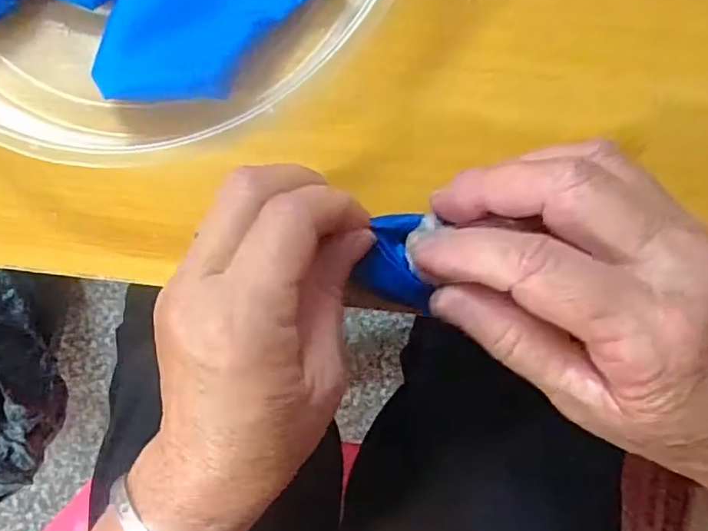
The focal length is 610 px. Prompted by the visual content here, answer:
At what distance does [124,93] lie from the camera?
23.8cm

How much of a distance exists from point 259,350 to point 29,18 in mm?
183

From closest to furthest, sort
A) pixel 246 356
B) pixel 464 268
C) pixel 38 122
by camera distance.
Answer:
pixel 246 356 → pixel 464 268 → pixel 38 122

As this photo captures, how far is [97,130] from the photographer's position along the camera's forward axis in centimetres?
25.1

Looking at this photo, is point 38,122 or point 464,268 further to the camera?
point 38,122

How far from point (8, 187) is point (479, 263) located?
20.2cm

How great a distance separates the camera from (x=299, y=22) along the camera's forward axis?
0.257 metres

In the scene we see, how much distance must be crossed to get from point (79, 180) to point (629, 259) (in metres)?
0.213

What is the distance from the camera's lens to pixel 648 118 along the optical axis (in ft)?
0.876

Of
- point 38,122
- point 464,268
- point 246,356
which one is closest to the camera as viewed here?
point 246,356

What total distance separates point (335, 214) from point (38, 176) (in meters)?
0.143

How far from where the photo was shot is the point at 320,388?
20.1cm

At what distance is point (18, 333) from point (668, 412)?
0.532m

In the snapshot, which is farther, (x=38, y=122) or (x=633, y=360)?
(x=38, y=122)

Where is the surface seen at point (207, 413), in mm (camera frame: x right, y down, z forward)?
(-48, 48, 189)

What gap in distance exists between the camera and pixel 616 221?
20.0 cm

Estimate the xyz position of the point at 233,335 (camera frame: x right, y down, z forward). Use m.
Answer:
(-0.037, 0.021, 0.177)

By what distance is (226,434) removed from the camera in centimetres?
18.9

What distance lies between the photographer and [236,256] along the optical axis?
19.0 centimetres

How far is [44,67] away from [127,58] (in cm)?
4.4

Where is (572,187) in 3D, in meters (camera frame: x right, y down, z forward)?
(0.065, -0.023, 0.204)

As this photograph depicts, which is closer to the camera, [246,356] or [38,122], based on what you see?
[246,356]

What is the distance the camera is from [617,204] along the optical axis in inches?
7.90
